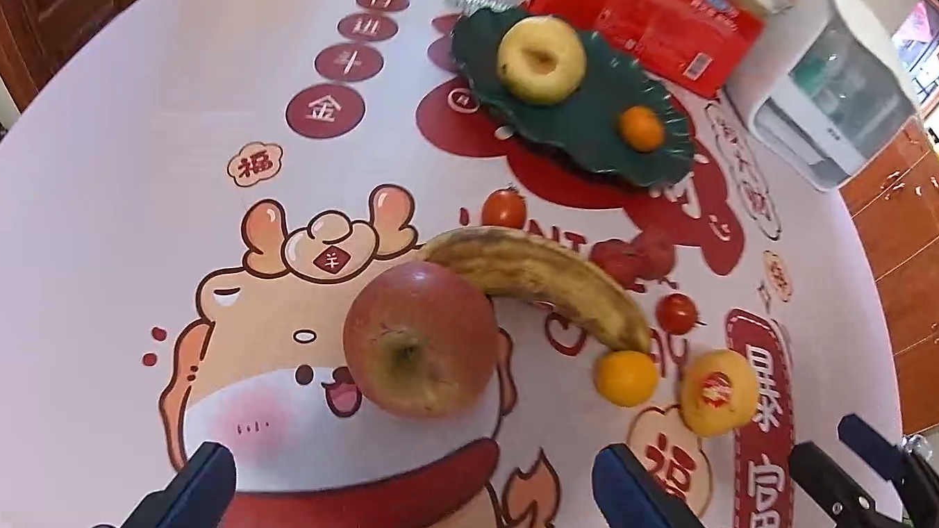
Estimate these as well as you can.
estimated depth of the red apple at (420, 330) (centimeters)	15.9
estimated depth of the yellow fruit at (625, 377) (centimeters)	20.0
estimated depth of the green plate (centimeters)	29.6
the red apple at (420, 330) real width (centimeters)	6.2
